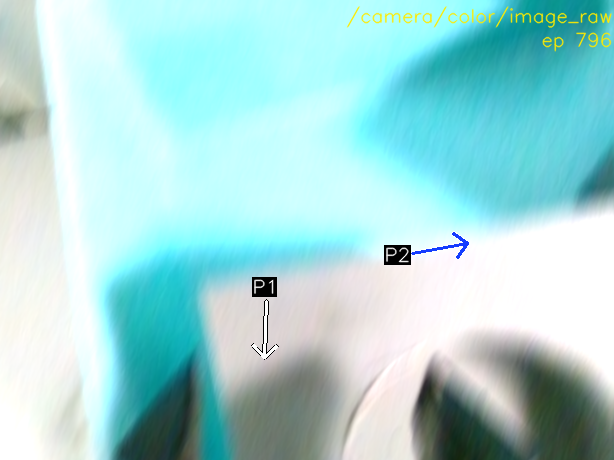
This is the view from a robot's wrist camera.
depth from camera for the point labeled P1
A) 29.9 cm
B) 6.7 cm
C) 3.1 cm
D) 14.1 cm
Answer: D
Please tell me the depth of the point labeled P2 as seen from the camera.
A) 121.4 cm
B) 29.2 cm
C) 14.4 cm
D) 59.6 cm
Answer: C
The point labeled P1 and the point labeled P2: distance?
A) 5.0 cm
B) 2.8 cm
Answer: A
